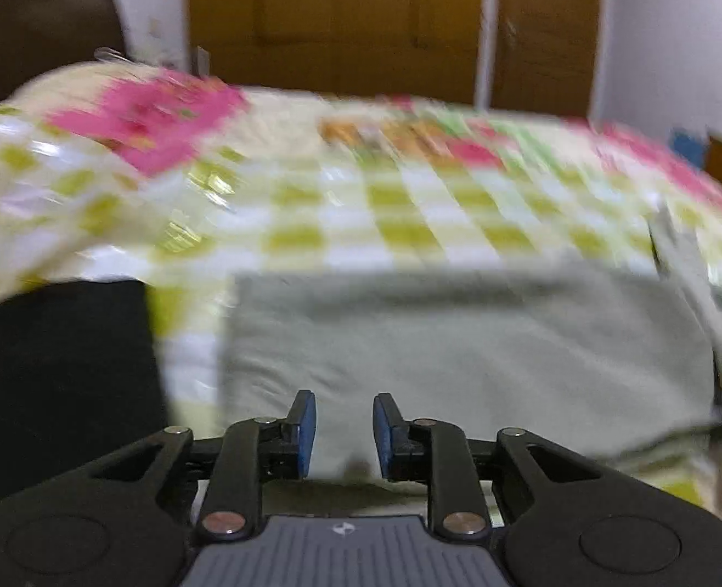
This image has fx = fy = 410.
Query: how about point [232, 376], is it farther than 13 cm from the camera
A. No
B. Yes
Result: B. Yes
